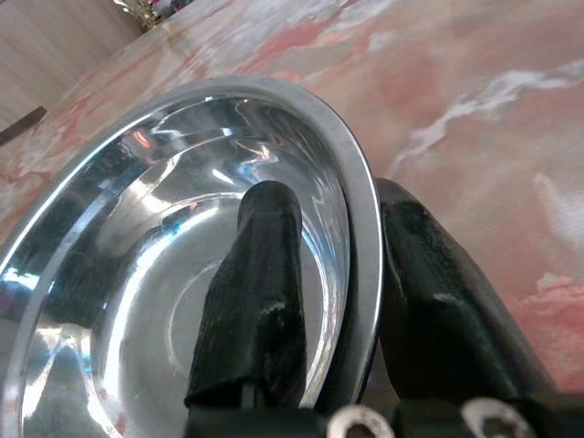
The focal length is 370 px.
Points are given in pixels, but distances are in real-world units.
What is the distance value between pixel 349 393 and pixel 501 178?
10.2 centimetres

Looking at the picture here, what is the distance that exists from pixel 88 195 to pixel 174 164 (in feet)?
0.129

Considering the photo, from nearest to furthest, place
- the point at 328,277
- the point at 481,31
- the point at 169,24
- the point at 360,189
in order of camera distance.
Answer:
the point at 360,189 < the point at 328,277 < the point at 481,31 < the point at 169,24

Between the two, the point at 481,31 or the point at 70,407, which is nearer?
the point at 70,407

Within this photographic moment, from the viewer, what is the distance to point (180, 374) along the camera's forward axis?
0.137 metres

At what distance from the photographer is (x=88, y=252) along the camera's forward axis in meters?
0.159

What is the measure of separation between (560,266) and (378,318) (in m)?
0.070

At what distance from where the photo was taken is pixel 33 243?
0.149m

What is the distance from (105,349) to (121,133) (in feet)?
0.288

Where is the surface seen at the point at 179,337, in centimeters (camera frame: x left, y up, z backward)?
(4.4, -4.8, -14.6)

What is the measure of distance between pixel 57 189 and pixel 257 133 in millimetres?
88

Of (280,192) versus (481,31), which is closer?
(280,192)

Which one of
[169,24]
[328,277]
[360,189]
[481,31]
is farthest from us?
[169,24]

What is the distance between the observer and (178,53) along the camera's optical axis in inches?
18.28

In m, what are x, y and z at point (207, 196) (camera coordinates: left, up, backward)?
(0.038, 0.009, -0.166)

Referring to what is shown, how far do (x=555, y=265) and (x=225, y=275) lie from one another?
0.304ft

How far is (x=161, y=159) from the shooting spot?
0.527ft

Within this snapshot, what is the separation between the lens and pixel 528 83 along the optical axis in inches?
5.93

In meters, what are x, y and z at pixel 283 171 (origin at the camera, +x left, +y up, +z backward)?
(0.003, 0.018, -0.145)

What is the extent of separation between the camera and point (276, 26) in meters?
0.351

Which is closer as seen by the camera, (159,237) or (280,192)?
(280,192)

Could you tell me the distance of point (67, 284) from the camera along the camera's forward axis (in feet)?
0.500

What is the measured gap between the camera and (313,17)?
1.041 ft
